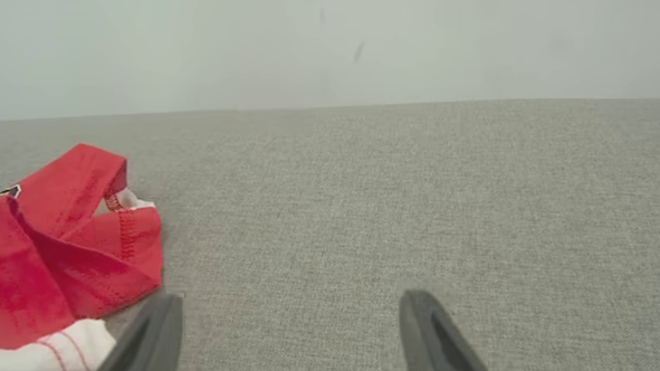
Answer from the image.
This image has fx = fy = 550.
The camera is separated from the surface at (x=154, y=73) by 62.2cm.
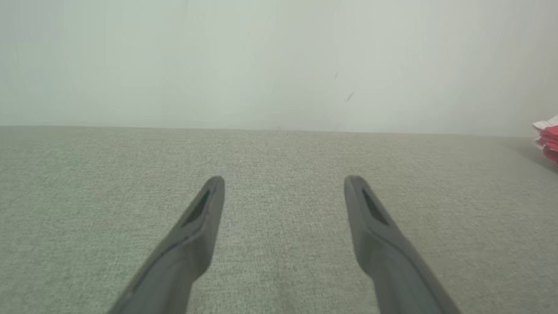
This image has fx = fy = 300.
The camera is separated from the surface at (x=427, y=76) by 55.4cm.
